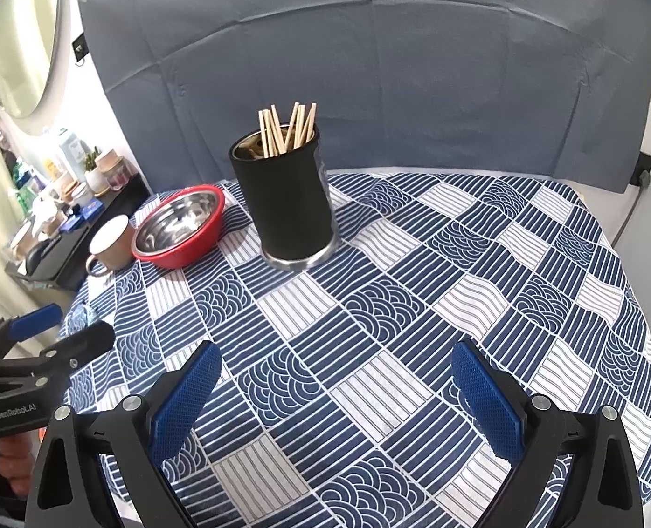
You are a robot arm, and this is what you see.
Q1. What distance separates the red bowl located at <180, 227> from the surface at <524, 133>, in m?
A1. 0.630

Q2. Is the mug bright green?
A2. No, it's beige.

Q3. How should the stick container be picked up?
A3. Grip it firmly around its sides and keep it upright so the sticks don't spill.

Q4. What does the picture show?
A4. Gripper jaws reach over a table with a patterned blue-and-white cloth, holding a black container of wooden sticks, a red bowl with a metallic inside, and a mug.

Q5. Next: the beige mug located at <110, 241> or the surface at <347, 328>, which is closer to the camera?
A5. surface at <347, 328>

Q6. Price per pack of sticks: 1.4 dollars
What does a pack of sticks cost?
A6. 1.4 dollars

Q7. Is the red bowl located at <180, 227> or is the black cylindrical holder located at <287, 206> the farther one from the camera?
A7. red bowl

